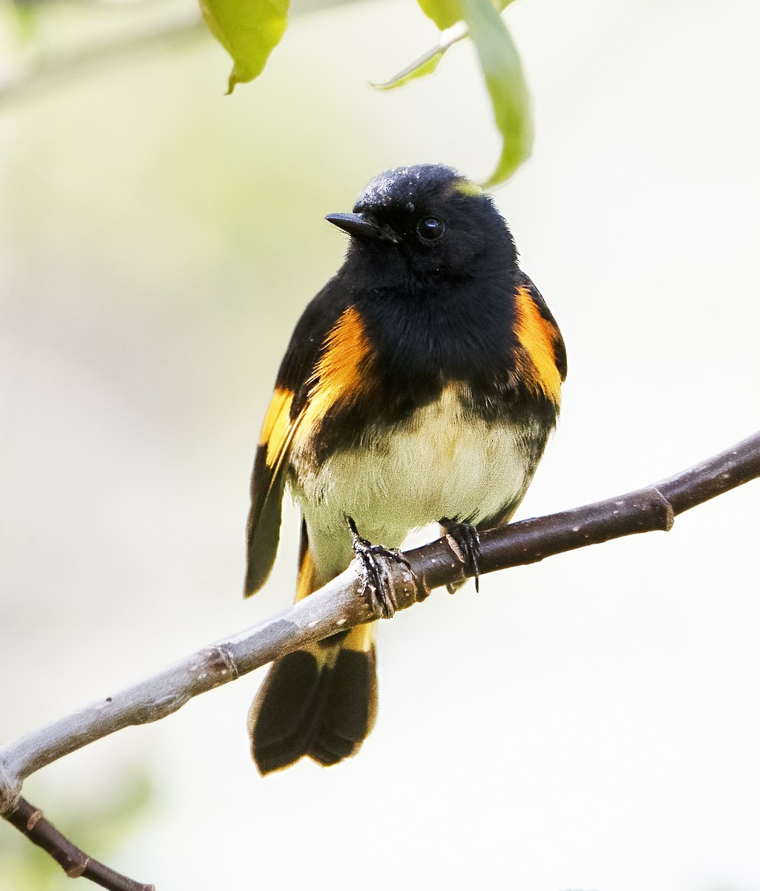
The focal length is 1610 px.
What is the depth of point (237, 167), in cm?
36.4
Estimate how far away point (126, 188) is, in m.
0.371
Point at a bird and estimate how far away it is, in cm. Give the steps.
Location: (396, 427)
Endpoints: (285, 765), (472, 182)
Size in the image = √((472 - 285)² + (765 - 182)²) = 612 px
Real size ≈ 10.8 cm
Depth = focal length · real size / size in the image = 1610 · 10.8 / 612 = 28.4 cm
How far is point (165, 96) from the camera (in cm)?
37.8
